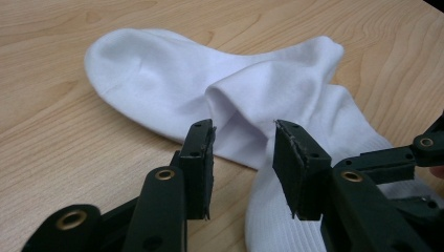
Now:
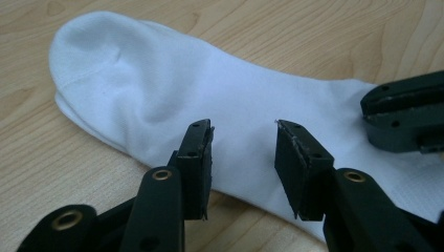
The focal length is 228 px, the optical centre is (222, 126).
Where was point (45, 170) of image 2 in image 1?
[88, 148]
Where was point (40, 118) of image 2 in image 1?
[82, 106]
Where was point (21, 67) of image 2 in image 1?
[65, 64]
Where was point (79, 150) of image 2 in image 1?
[116, 134]
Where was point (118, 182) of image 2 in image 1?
[149, 161]
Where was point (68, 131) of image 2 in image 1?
[107, 119]
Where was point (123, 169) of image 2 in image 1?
[153, 152]
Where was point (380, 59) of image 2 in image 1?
[359, 81]
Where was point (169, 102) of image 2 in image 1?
[192, 100]
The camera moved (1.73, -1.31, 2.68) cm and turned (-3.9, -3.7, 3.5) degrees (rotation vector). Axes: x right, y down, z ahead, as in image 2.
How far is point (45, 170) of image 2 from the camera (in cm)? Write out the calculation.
Same point in image 1: (88, 148)
Lens distortion: small
With the camera's turn undone = (88, 148) rotated by (3.9, 3.7, -3.5) degrees = (109, 139)
Shift in x = 109 - 45 = 64 px
Pixels from centre = 109 - 222 = -113 px
Depth = (focal length * move right - pixels from centre * move ahead) / shift = (228 * 1.73 - (-113) * 2.68) / 64 = (394.44 - (-302.84)) / 64 = 697.28 / 64 = 10.9 cm
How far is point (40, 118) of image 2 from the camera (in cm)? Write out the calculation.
Same point in image 1: (82, 106)
Lens distortion: small
With the camera's turn undone = (82, 106) rotated by (3.9, 3.7, -3.5) degrees = (99, 99)
Shift in x = 99 - 40 = 59 px
Pixels from centre = 99 - 222 = -123 px
Depth = (focal length * move right - pixels from centre * move ahead) / shift = (228 * 1.73 - (-123) * 2.68) / 59 = (394.44 - (-329.64)) / 59 = 724.08 / 59 = 12.3 cm
